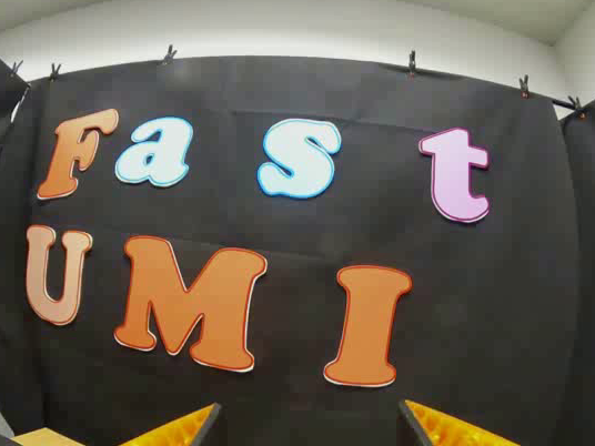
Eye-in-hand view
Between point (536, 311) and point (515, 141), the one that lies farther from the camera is point (515, 141).
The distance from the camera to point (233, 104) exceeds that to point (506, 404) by 0.30 m.
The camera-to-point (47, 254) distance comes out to 0.86 m.
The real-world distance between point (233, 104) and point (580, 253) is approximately 1.10 m.
